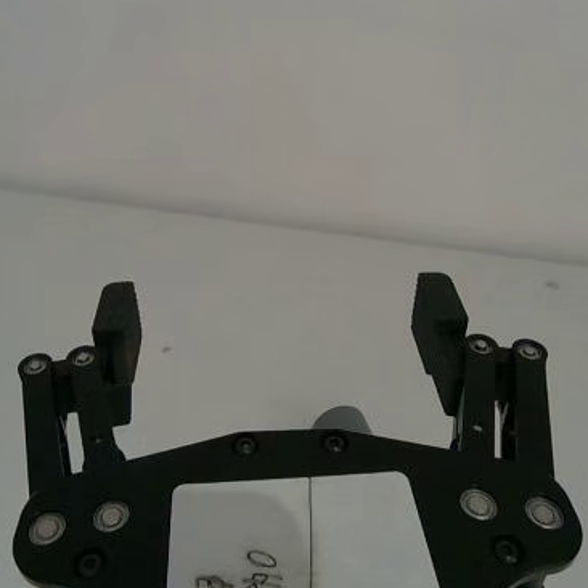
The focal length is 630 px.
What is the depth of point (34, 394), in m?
0.141
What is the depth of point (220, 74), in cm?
44.4
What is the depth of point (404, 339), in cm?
39.2
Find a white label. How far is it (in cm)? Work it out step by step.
Location: (236, 540)
Endpoints: (171, 545), (426, 545)
Size in pixels = 426 - 171 = 255 px
Physical size ≈ 4.3 cm
Depth = focal length * physical size / size in pixels = 630 * 4.3 / 255 = 10.6 cm
